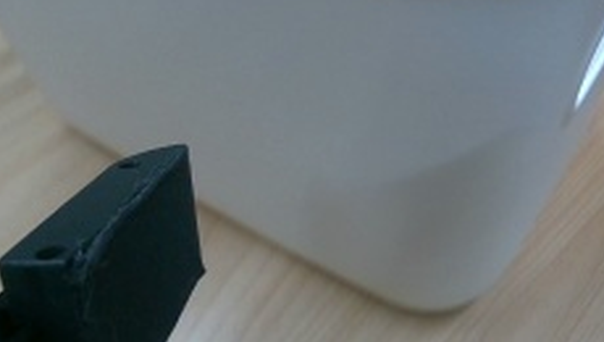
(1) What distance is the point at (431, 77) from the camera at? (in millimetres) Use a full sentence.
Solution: The estimated depth of the point at (431, 77) from the camera is 120 millimetres.
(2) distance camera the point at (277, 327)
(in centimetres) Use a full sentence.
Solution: The depth of the point at (277, 327) is 22.9 centimetres.
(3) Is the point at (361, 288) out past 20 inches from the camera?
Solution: no
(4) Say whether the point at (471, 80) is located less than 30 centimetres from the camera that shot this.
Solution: yes
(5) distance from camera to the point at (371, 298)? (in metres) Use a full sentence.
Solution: The point at (371, 298) is at a depth of 0.232 metres.
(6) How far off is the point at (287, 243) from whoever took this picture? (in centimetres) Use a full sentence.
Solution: Measured from the camera, the point at (287, 243) is 23.9 centimetres away.
